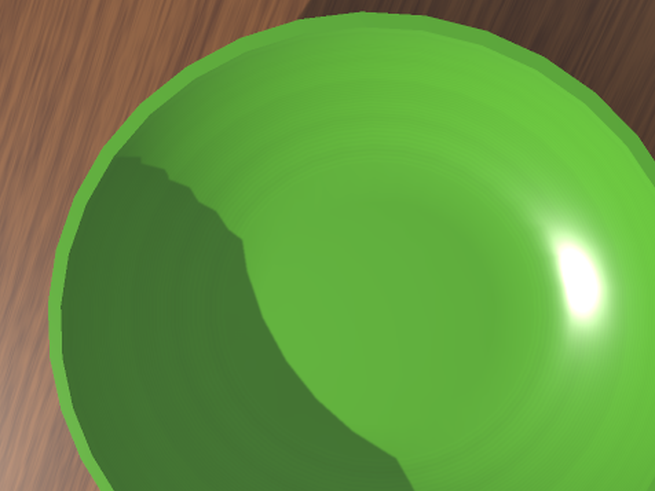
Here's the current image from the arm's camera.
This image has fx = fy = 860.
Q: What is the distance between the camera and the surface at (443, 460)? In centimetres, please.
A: 22.9
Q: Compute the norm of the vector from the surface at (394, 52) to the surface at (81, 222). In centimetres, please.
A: 7.9
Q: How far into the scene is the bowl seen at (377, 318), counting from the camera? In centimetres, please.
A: 22.4
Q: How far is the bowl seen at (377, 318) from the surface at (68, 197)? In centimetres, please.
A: 8.7
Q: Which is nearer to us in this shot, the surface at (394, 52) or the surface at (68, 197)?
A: surface at (394, 52)
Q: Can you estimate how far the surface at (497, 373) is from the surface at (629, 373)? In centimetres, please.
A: 3.5
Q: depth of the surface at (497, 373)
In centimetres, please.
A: 22.4
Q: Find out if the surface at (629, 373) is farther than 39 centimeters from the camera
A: No.
